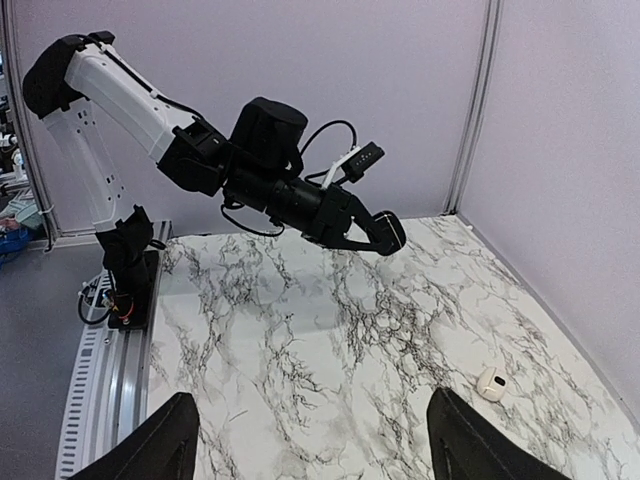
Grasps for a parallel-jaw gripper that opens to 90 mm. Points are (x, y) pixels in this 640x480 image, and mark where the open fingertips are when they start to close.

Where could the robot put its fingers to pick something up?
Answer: [[473, 373], [507, 400]]

